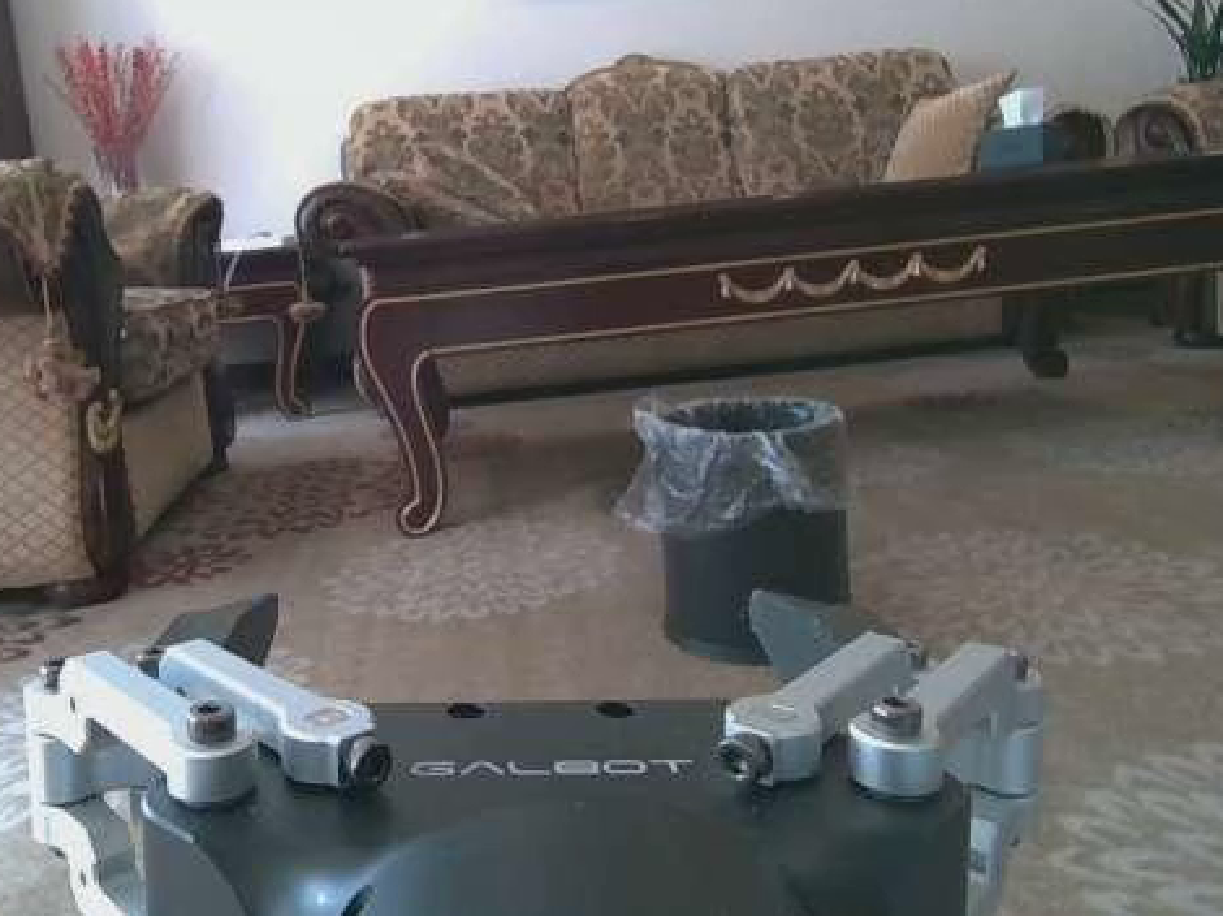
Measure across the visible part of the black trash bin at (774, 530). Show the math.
Real size ≈ 20.8 cm
Endpoints: (657, 530), (846, 530)
Size in the image = 846 - 657 = 189 px
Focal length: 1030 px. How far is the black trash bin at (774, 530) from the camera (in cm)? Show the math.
Distance = focal length · real size / size in the image = 1030 · 20.8 / 189 = 113.4 cm
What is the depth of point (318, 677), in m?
1.221
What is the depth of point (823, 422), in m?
1.127
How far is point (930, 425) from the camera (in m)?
2.129
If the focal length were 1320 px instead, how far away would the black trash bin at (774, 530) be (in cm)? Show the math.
Distance = focal length · real size / size in the image = 1320 · 20.8 / 189 = 145.3 cm
